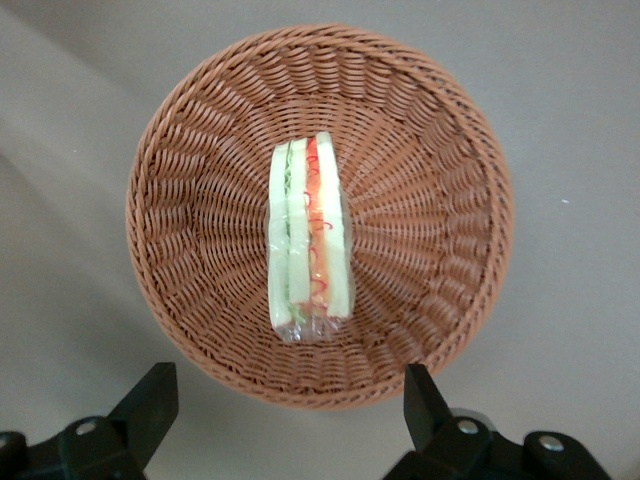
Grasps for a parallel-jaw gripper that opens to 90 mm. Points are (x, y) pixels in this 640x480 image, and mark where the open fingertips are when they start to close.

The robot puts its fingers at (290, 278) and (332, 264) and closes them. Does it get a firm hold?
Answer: No

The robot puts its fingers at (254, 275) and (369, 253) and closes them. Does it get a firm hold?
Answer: Yes

